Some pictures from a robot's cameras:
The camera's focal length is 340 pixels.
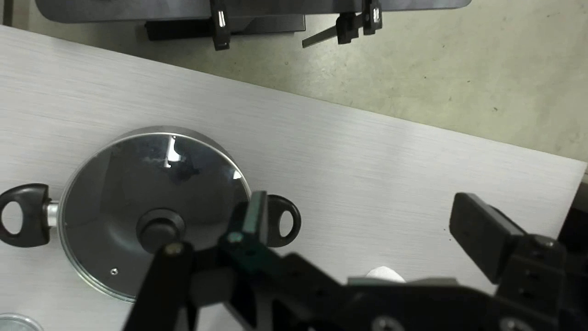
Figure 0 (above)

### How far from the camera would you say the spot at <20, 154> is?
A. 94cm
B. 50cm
B

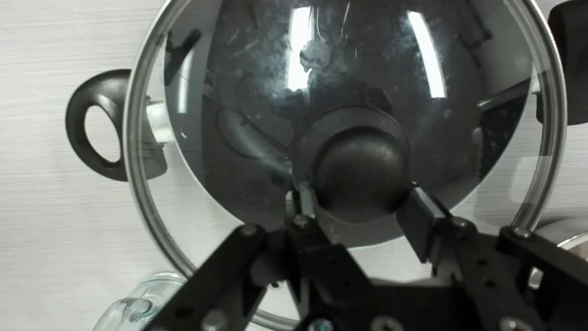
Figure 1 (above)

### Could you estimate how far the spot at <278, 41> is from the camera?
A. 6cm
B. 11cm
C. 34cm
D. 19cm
D

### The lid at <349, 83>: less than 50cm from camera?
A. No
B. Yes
B

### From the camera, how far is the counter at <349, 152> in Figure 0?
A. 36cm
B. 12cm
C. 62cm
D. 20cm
C

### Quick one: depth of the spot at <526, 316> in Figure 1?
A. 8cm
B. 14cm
A

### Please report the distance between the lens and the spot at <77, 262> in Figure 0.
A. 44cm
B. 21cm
A

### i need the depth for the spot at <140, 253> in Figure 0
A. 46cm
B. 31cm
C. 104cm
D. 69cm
A

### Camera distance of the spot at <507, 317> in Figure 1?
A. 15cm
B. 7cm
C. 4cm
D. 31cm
B

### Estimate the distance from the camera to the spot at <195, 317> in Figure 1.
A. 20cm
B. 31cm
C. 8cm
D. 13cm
C

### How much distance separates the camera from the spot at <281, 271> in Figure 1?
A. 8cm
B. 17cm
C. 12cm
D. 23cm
C

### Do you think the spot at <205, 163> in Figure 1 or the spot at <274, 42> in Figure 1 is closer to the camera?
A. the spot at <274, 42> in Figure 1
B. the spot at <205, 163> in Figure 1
A

